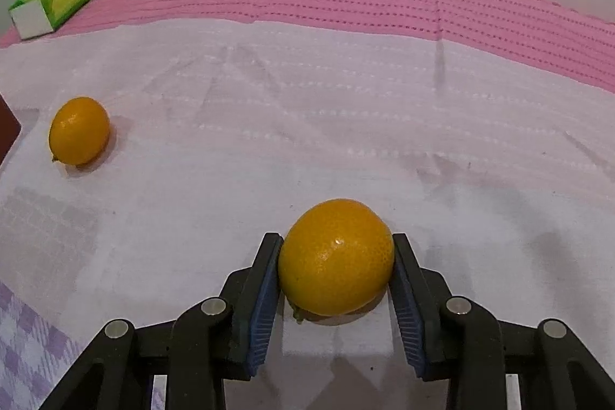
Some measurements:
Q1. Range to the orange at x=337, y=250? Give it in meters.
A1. Its depth is about 0.096 meters.

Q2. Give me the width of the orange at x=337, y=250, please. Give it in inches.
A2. I'd say 1.6 inches.

